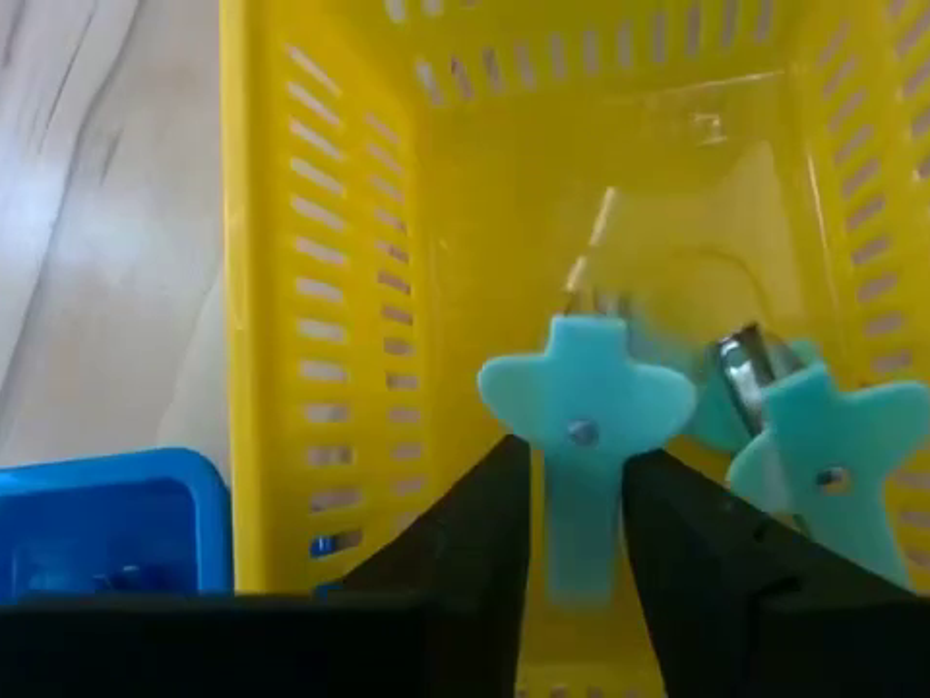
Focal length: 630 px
Forward gap along the gripper's axis between gripper tips and the yellow bin at pixel (301, 291)? Measure in centimeters. Format: JSON
=> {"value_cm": 0.5}
State the lateral offset of the yellow bin at pixel (301, 291) with respect to the gripper tips. Measure in centimeters. Format: JSON Count right as positive.
=> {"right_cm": -4.6}
